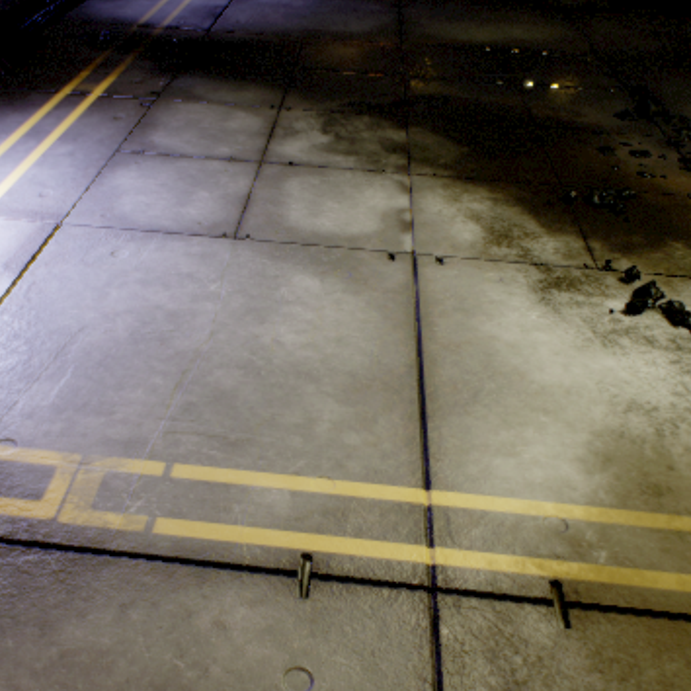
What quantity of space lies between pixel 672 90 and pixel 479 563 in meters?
4.12

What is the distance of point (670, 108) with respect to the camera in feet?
13.8

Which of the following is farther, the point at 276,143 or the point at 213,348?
the point at 276,143

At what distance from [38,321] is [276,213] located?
1143 mm

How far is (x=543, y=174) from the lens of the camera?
10.9ft

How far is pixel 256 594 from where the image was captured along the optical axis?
144cm

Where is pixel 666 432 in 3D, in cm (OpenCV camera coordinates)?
(97, 27, 197)

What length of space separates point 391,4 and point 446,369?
4.92m

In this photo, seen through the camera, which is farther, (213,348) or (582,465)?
(213,348)

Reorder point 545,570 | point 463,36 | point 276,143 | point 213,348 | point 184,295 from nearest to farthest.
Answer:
point 545,570 < point 213,348 < point 184,295 < point 276,143 < point 463,36

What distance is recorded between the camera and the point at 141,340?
208 centimetres

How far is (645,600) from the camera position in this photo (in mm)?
1527

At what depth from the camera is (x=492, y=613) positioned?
146cm

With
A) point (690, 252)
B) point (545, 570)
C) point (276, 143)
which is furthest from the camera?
point (276, 143)

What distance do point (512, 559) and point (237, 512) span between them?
2.32 feet

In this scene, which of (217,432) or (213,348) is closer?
(217,432)

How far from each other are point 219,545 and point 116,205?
1.81m

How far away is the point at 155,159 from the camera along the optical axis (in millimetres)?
3139

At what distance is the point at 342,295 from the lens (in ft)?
7.78

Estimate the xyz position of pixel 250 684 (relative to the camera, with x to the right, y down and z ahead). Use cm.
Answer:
(-20, 72, 128)

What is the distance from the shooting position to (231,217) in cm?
275

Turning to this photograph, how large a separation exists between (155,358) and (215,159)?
60.2 inches

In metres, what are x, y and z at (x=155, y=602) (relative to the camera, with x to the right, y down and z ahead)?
(-0.44, 0.60, 1.40)
